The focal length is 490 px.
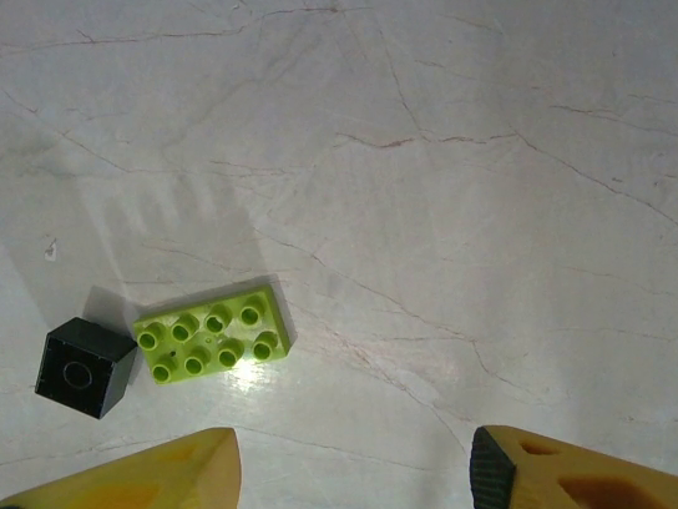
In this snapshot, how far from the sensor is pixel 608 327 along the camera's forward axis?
0.658ft

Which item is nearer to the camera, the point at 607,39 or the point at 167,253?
the point at 607,39

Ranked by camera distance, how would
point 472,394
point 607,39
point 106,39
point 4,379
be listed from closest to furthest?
point 607,39 → point 106,39 → point 472,394 → point 4,379

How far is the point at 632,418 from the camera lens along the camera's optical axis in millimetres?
209

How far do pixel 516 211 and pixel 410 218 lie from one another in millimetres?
42

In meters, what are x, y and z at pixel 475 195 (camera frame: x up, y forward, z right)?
(0.023, 0.194, 0.054)

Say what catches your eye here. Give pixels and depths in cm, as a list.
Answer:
- black brick (80, 367): 20.9 cm
- lime green brick (213, 331): 20.7 cm

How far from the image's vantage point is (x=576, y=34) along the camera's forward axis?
0.17 metres

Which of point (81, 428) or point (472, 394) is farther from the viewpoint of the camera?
point (81, 428)

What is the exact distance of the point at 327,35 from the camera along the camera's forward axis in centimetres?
18.5

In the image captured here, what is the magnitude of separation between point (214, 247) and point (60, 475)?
15.6 centimetres

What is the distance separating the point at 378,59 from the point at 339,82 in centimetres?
1.7

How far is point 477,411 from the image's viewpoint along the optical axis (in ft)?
0.71

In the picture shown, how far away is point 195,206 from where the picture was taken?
0.21m

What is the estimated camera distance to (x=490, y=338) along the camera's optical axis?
0.21 meters

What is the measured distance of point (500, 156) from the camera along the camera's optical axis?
0.620ft

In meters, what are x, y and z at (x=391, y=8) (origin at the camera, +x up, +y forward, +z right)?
(0.090, 0.181, 0.019)

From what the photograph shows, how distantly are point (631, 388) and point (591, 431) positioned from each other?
26 mm
